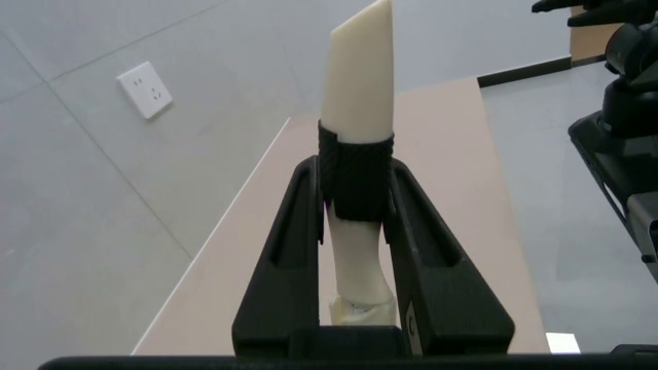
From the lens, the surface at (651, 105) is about 48cm away.
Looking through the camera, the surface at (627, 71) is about 46cm away.
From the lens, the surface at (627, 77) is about 47cm away.
